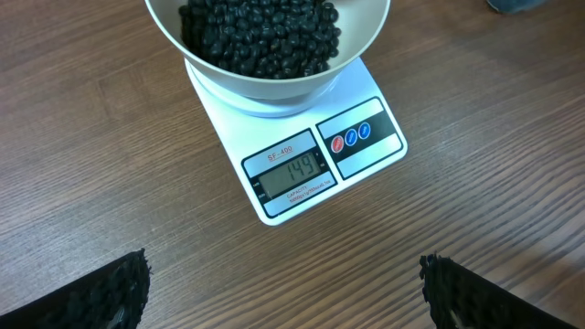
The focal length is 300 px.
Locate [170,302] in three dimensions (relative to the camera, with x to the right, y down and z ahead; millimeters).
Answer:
(-100, 111, 239)

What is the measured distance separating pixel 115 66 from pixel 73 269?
182mm

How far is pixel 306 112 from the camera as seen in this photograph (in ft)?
0.859

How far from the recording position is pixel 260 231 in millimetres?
259

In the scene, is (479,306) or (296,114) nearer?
(479,306)

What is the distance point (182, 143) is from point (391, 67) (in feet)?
0.734

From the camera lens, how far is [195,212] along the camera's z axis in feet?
0.841

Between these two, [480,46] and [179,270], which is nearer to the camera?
[179,270]

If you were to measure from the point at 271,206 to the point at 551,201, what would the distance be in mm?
284

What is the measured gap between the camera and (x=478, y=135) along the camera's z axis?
0.304 meters

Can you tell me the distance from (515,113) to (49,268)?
0.460 meters

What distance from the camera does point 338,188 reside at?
0.850 feet

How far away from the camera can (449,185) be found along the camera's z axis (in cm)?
28.8

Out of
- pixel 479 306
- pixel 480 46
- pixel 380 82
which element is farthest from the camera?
pixel 480 46

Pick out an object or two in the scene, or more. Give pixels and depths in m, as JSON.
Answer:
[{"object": "scale", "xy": [366, 150], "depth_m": 0.267}, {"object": "worktop", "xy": [91, 137], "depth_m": 0.260}, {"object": "display", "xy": [292, 172], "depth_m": 0.254}]

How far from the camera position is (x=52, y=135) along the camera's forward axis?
25.7cm

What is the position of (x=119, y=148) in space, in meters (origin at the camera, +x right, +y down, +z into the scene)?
(-0.154, -0.015, 0.261)

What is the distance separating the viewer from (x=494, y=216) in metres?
0.287
